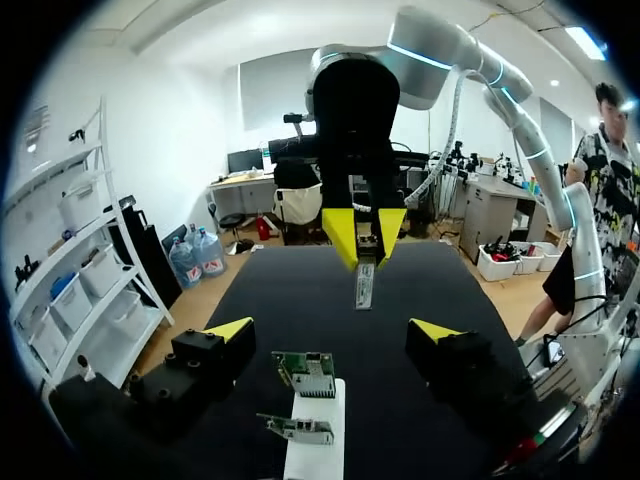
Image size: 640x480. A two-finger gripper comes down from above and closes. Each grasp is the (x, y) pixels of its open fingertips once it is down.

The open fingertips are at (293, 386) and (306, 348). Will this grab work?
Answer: Yes

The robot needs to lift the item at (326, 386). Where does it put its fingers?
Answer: [[271, 363], [338, 373]]

